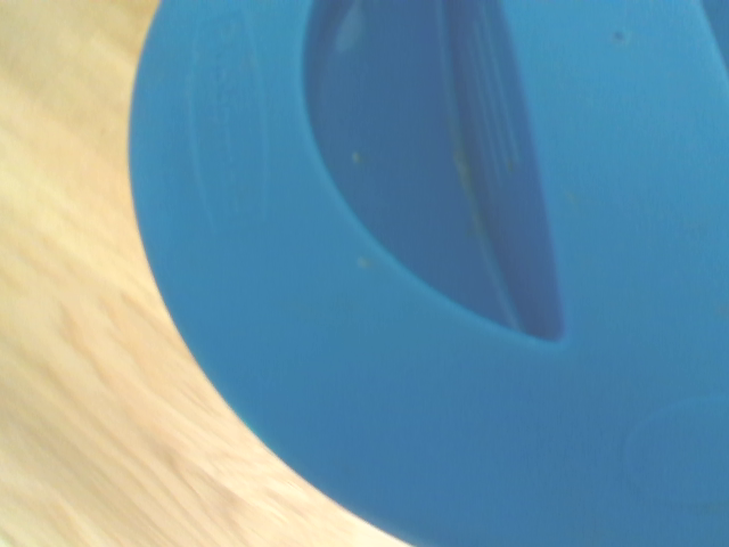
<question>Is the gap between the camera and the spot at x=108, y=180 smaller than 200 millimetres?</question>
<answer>No.</answer>
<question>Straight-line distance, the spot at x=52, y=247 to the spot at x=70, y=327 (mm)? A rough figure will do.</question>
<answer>46 millimetres.</answer>
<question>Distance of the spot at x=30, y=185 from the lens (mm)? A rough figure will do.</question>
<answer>396 millimetres.</answer>
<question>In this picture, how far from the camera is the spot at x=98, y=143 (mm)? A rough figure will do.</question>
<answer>401 millimetres.</answer>
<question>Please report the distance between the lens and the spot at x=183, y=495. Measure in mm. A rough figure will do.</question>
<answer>391 millimetres.</answer>
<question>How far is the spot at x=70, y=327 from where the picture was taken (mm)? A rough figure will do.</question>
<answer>394 millimetres.</answer>
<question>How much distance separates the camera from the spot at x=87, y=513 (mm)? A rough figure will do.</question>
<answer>387 millimetres.</answer>
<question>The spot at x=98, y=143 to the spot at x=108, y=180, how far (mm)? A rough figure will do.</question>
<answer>22 millimetres.</answer>
